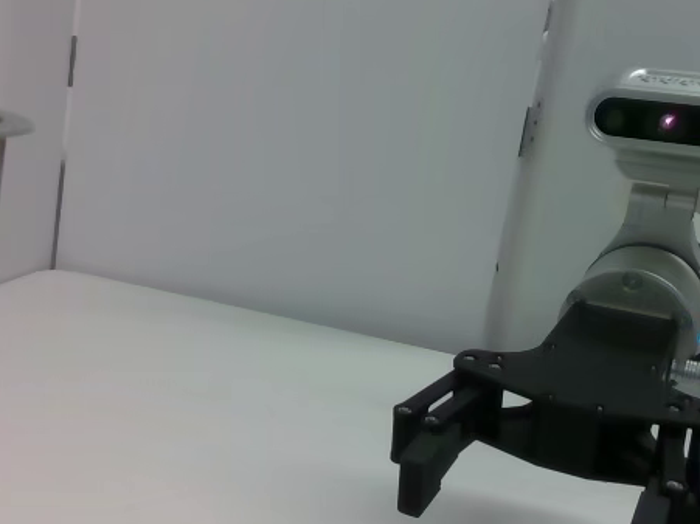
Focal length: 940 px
Between the surface at [304, 323] and the surface at [634, 456], which is nearer the lens?

the surface at [634, 456]

which one closer to camera, the surface at [359, 422] or the surface at [592, 36]?

the surface at [359, 422]

please estimate depth for the surface at [219, 236]

85.9 centimeters

Need depth of the surface at [475, 165] from the camera.

82.2 centimeters

Give me the depth of the surface at [506, 141].

81.5 centimeters

Distance of the surface at [359, 422] relative to the surface at [304, 323]?

21.7 centimeters

